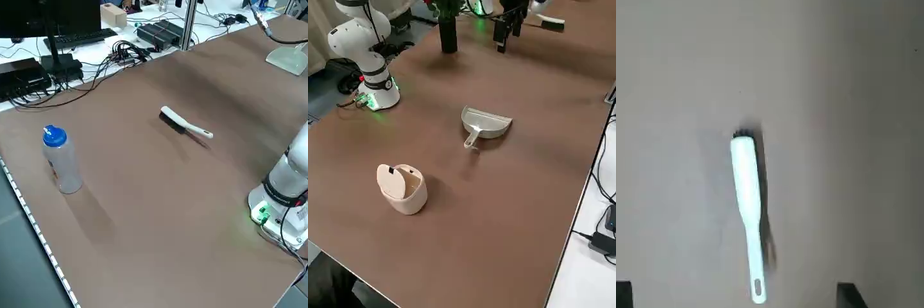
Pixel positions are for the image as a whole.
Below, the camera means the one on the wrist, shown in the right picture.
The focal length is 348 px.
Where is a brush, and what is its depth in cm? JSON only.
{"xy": [747, 212], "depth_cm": 57.6}
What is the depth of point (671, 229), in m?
0.643
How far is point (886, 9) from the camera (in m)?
0.559
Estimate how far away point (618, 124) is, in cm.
60.9
